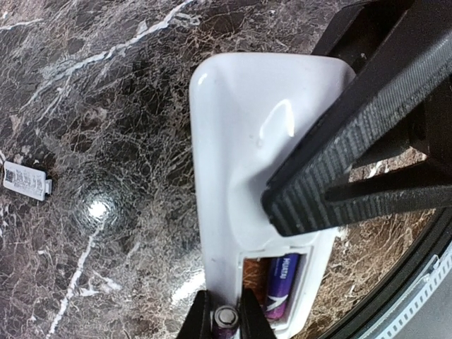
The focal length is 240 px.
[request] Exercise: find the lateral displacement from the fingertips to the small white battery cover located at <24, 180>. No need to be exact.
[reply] Left: 17 centimetres
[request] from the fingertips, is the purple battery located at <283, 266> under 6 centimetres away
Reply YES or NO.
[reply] YES
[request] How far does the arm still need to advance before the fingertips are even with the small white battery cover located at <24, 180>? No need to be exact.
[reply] Roughly 8 centimetres
